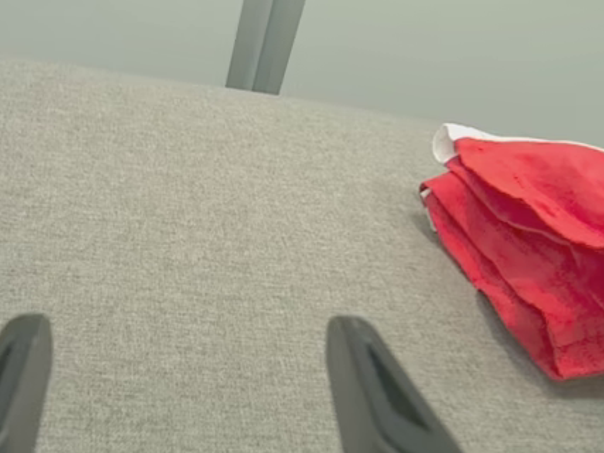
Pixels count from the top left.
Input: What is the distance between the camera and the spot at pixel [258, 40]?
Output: 808 millimeters
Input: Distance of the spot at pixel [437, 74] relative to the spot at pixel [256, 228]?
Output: 620 millimeters
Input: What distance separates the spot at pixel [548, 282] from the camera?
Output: 298 millimeters
